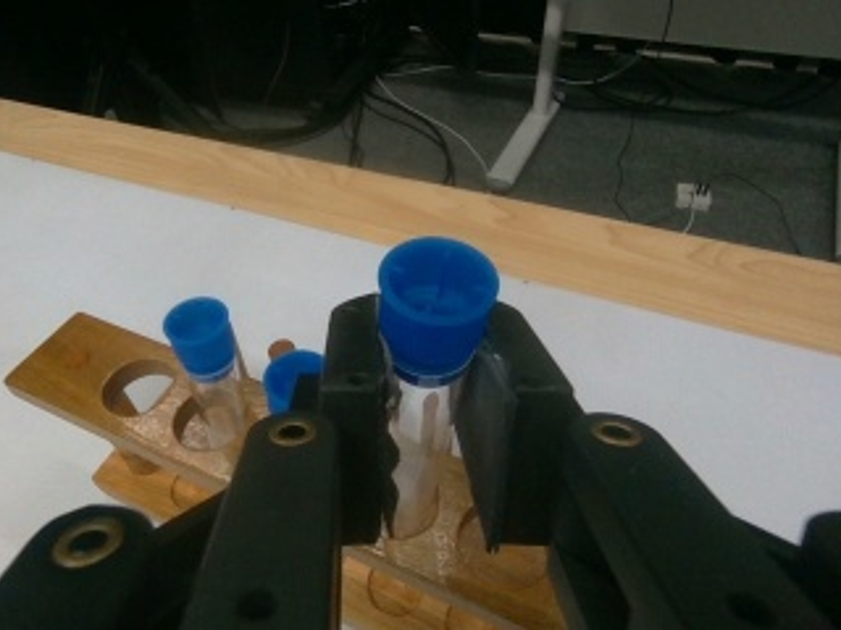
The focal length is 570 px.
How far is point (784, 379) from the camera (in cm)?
26.2
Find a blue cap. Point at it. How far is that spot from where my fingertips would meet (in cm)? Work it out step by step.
Where the fingertips would meet: at (409, 347), depth ~ 11.2 cm
Blue cap: at (437, 276), depth ~ 7.2 cm
Forward = object depth - fingertip depth = 7.2 - 11.2 = -4.0 cm
Right of the fingertips ~ 0.0 cm
Down from the fingertips ~ -1.1 cm
Straight-line distance = sqrt(forward**2 + right**2 + down**2) = sqrt((-4.0)**2 + 0.0**2 + (-1.1)**2) = 4.1 cm
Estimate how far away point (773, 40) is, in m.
1.290
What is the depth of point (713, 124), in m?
1.551
